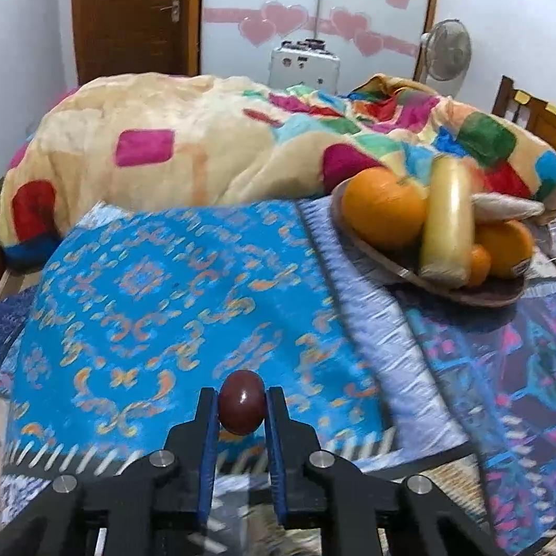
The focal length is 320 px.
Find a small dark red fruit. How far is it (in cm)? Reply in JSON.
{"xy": [241, 405], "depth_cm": 11.1}
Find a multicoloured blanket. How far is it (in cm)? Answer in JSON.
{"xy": [131, 141], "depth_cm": 42.5}
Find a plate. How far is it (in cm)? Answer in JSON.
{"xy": [496, 292], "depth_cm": 19.4}
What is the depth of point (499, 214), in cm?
17.1
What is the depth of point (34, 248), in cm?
45.3
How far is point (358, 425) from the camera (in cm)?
14.3
